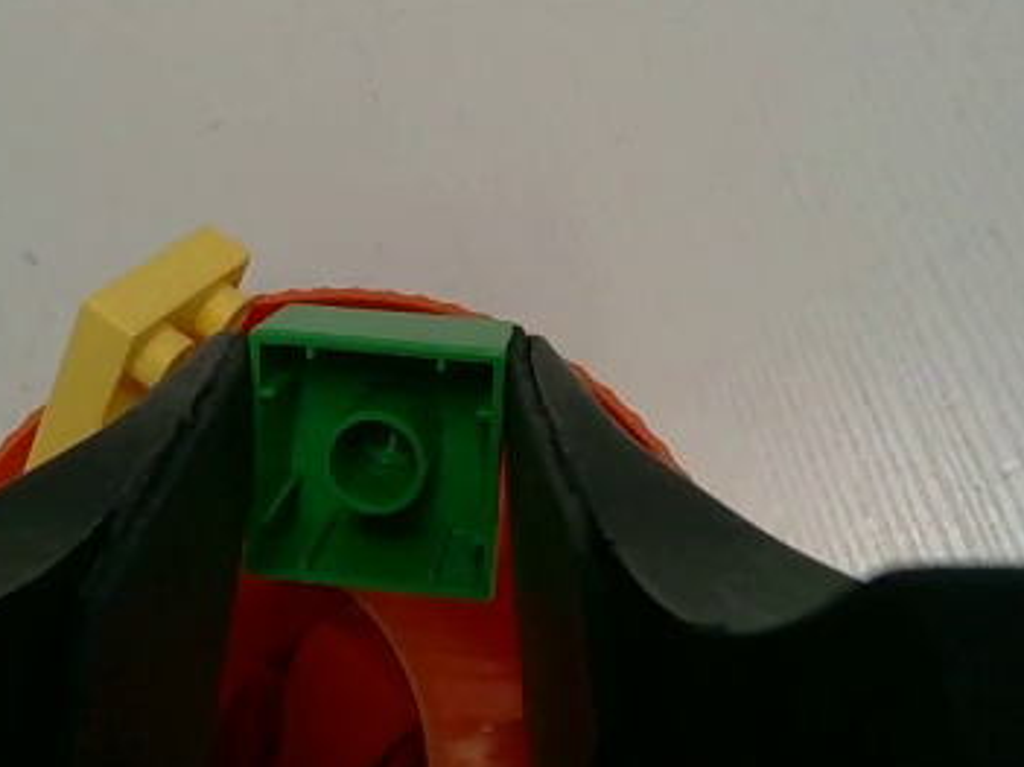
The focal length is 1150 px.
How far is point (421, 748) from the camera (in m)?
0.158
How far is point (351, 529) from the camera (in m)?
0.139
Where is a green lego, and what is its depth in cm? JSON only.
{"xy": [380, 406], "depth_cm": 13.6}
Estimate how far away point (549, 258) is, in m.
0.287
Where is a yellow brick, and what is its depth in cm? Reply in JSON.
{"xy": [141, 322], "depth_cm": 16.3}
